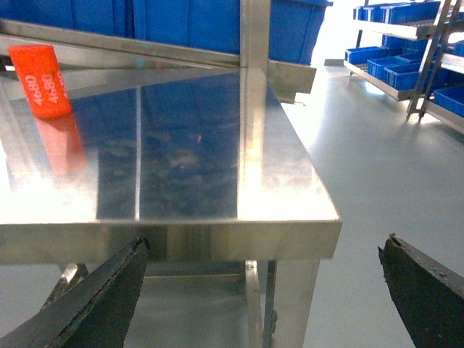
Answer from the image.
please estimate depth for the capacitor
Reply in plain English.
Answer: The depth is 35.1 centimeters.
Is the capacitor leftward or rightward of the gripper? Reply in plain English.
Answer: Left, I think.
